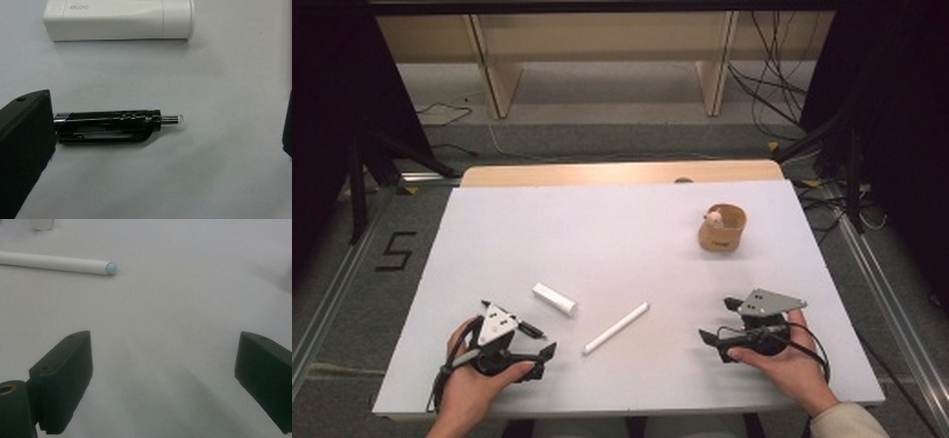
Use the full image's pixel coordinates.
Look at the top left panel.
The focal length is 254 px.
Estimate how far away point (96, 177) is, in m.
0.117
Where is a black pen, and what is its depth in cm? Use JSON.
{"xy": [117, 127], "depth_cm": 12.2}
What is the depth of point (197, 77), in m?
0.152
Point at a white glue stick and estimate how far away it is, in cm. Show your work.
Location: (117, 20)
Opposite edges: (43, 20), (193, 18)
Apparent size = √((193 − 43)² + (20 − 18)²) = 150 px
True size ≈ 8.9 cm
Distance from the camera = focal length × true size / apparent size = 254 × 8.9 / 150 = 15.1 cm
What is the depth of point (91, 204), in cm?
11.0
